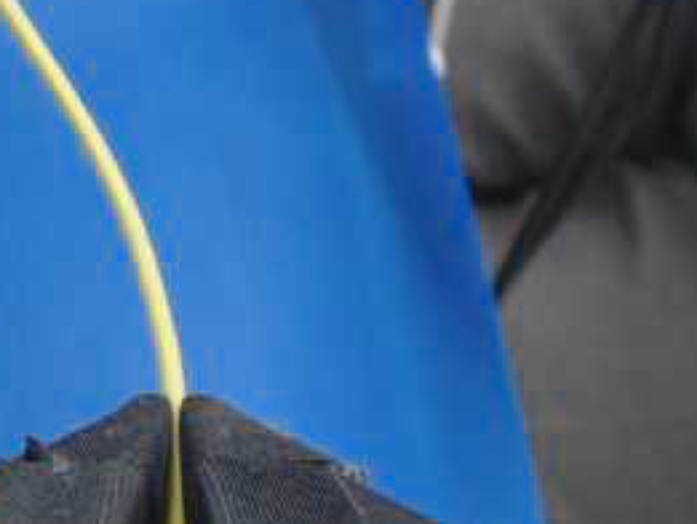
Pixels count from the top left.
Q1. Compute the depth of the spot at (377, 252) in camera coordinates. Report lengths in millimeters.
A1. 337 millimeters.

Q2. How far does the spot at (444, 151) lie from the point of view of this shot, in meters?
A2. 0.350 meters.

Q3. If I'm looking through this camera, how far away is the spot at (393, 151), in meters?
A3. 0.344 meters.

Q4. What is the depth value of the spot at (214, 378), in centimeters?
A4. 31.1 centimeters.

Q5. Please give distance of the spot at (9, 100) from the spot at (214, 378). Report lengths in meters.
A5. 0.063 meters.

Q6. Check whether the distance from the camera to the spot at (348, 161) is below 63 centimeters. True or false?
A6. True.

